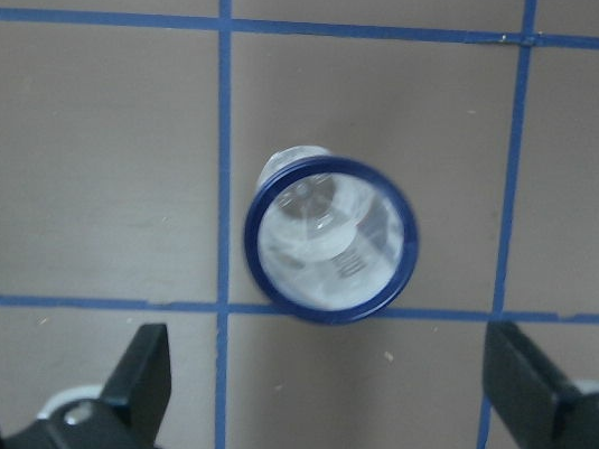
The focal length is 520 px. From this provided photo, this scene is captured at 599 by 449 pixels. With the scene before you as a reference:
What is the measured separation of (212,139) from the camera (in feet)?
1.39

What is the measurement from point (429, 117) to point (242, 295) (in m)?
0.21

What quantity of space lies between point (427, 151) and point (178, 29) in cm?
22.2

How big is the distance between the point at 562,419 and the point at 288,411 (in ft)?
1.30

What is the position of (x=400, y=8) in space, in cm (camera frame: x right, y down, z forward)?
(7.9, -17.1, 40.9)

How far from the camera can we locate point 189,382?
46.3cm

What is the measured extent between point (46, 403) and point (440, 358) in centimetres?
34.9

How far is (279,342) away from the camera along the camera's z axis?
460 millimetres

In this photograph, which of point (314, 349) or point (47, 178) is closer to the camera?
point (47, 178)

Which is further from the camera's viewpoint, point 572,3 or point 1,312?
point 1,312

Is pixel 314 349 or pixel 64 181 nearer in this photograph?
pixel 64 181

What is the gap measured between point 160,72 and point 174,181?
8.8 centimetres

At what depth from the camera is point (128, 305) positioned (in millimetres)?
446

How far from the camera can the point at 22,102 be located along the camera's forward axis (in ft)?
1.34

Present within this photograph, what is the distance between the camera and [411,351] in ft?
1.53

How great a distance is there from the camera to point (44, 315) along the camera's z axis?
0.45 metres

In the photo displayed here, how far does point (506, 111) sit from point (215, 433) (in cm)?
37.5

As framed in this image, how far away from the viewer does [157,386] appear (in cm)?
13.3

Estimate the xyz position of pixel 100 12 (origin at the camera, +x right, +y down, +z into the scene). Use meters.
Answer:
(-0.155, -0.165, 0.399)

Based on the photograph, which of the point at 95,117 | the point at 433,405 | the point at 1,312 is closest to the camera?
the point at 95,117

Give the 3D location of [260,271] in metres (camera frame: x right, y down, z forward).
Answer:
(-0.017, 0.021, 0.232)

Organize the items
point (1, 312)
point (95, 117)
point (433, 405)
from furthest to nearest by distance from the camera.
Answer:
1. point (433, 405)
2. point (1, 312)
3. point (95, 117)

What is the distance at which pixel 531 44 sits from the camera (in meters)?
0.42
